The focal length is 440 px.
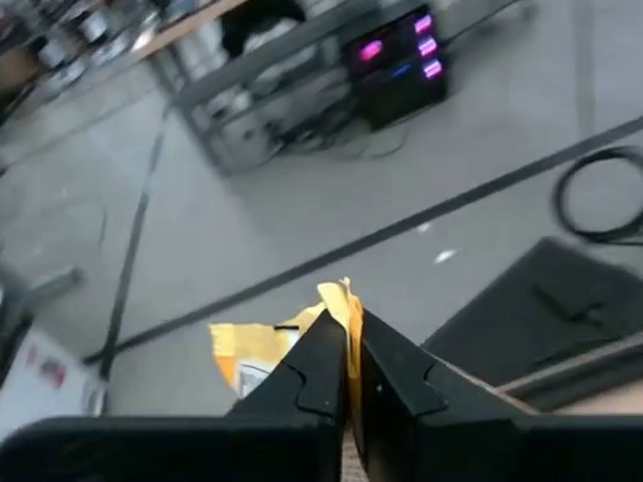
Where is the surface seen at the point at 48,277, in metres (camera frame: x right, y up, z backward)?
(-1.622, -0.220, -2.482)

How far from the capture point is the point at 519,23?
99.35 inches

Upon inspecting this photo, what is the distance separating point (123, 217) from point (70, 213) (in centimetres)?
68.1

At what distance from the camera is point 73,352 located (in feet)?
6.513

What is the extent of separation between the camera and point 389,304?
4.987ft

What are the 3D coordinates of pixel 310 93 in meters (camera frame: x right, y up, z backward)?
(-0.073, 0.910, -2.674)

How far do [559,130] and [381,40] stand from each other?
2.891 feet

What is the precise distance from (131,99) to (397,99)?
317.6 centimetres

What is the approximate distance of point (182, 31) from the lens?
2.072 m

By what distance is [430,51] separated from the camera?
211.8cm

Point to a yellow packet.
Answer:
(268, 350)

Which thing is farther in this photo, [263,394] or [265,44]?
[265,44]

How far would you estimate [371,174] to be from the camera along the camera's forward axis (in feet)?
6.838

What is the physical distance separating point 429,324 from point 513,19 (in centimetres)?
210.3

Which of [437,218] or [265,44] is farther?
[265,44]

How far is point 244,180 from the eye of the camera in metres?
2.515

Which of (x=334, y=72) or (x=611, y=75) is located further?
(x=334, y=72)

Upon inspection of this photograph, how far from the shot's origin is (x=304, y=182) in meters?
2.260
